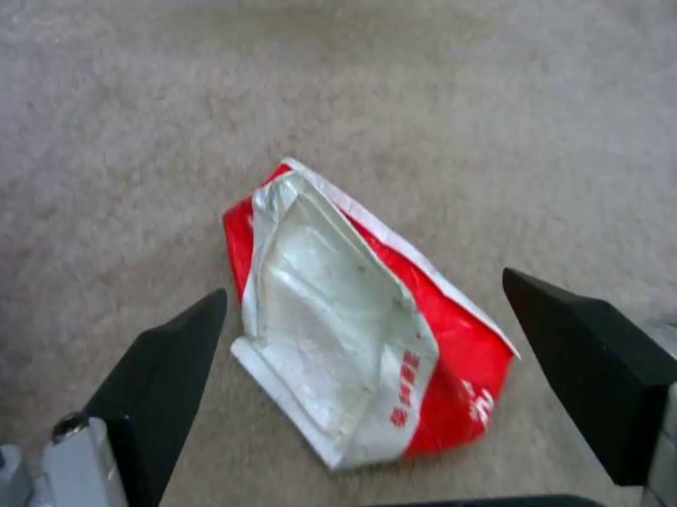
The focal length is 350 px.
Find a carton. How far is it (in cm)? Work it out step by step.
Pixel: (367, 330)
Endpoints: (272, 398), (425, 258)
Size in pixels = sqrt((425 - 272)**2 + (398 - 258)**2) = 207 px
True size ~ 10.4 cm
Distance from the camera = focal length * true size / size in pixels = 350 * 10.4 / 207 = 17.6 cm
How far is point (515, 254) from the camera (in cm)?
24.2
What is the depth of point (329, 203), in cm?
15.9
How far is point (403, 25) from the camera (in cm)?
34.7
